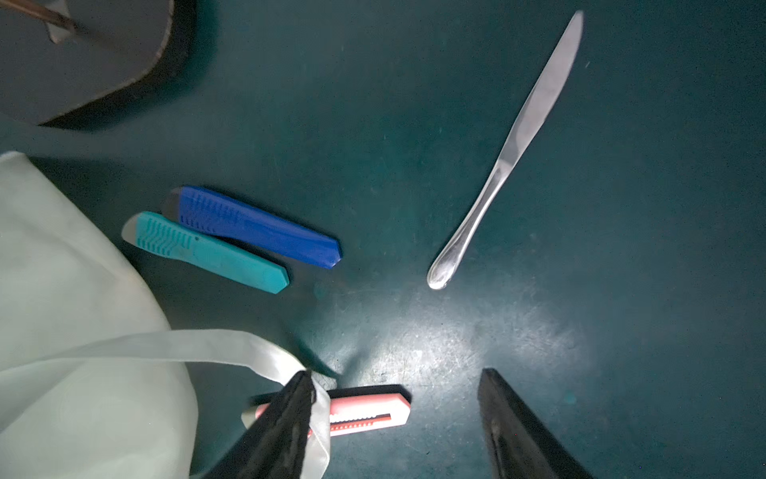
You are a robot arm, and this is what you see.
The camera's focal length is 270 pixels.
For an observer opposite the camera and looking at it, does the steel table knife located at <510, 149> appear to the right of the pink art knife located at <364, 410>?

no

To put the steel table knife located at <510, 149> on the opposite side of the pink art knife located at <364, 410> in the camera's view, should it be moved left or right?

left

